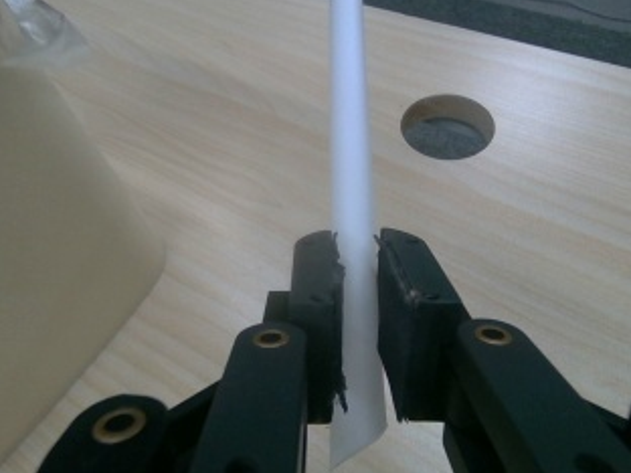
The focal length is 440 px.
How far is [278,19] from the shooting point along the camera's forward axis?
0.31 meters

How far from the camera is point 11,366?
0.516 feet

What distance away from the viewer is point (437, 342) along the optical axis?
74 mm

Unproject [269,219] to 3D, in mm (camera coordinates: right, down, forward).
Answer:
(-23, -9, 223)

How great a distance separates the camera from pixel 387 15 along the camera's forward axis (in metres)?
0.30

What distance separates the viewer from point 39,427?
183mm

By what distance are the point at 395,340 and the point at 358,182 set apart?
39mm

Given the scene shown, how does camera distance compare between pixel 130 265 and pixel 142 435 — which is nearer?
pixel 142 435

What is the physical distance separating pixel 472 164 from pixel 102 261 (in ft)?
0.59

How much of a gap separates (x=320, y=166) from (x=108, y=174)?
0.11 metres

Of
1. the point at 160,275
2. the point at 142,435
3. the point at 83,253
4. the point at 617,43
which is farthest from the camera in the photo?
the point at 617,43

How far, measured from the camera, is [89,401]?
18.6 centimetres

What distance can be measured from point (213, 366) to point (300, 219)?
0.08 metres

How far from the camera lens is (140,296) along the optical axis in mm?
204

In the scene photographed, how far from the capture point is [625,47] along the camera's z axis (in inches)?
45.62

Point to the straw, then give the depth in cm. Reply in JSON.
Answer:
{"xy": [352, 174], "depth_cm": 10.4}

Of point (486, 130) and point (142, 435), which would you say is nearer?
point (142, 435)

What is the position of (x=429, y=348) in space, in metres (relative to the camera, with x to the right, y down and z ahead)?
(0.019, 0.019, 0.074)
